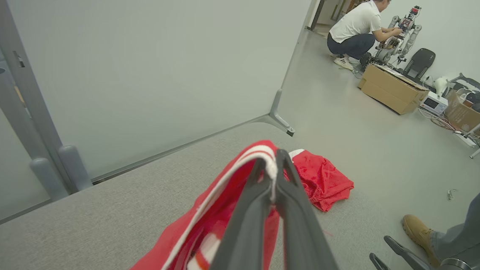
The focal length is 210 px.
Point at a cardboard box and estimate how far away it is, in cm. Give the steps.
Location: (391, 88)
Opposite edges: (362, 76), (418, 105)
Apparent size = √((418 − 362)² + (105 − 76)²) = 63 px
True size ≈ 69.3 cm
Distance from the camera = focal length × true size ÷ apparent size = 210 × 69.3 ÷ 63 = 231.0 cm
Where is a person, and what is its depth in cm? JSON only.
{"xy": [355, 29], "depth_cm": 283.4}
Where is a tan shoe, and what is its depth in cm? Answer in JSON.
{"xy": [416, 229], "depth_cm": 88.3}
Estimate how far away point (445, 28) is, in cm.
291.4
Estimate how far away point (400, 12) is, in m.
3.126
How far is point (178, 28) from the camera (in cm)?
57.4
